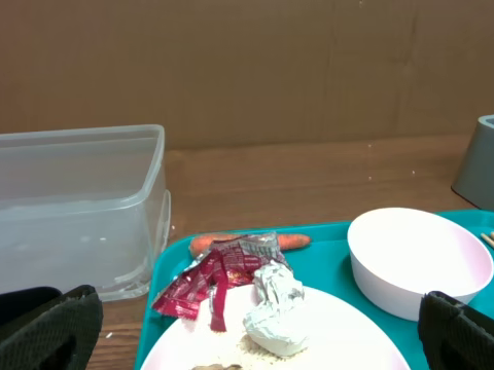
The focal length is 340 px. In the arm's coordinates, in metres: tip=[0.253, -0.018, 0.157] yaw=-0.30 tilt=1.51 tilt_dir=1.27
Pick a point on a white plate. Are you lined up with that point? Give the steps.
White plate: at (348, 337)
Going straight down, the gripper lands: below the picture
Gap right in the picture ≈ 0.067 m
Gap up in the picture ≈ 0.100 m
Picture right, in the arm's axes = (cos(yaw), sin(yaw)) = (cos(-0.30), sin(-0.30)) = (0.955, -0.296)
Picture up, in the arm's axes = (-sin(yaw), cos(yaw)) = (0.296, 0.955)
Move = gap right × picture right + gap up × picture up = 0.067 × (0.955, -0.296) + 0.100 × (0.296, 0.955) = (0.094, 0.076) m
Target = tip + move = (0.253, -0.018) + (0.094, 0.076) = (0.347, 0.058) m
Distance to move = √(0.094² + 0.076²) = 0.121 m
Lined up (within 0.02 m)? 0.121 ≥ 0.02, so no
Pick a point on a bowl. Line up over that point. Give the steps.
Bowl: at (417, 255)
Going straight down, the gripper lands: below the picture
Gap right in the picture ≈ 0.157 m
Gap up in the picture ≈ 0.193 m
Picture right, in the arm's axes = (cos(yaw), sin(yaw)) = (cos(-0.30), sin(-0.30)) = (0.955, -0.296)
Picture up, in the arm's axes = (-sin(yaw), cos(yaw)) = (0.296, 0.955)
Move = gap right × picture right + gap up × picture up = 0.157 × (0.955, -0.296) + 0.193 × (0.296, 0.955) = (0.207, 0.138) m
Target = tip + move = (0.253, -0.018) + (0.207, 0.138) = (0.460, 0.120) m
Distance to move = √(0.207² + 0.138²) = 0.249 m
Already lined up (within 0.02 m)? 0.249 ≥ 0.02, so no
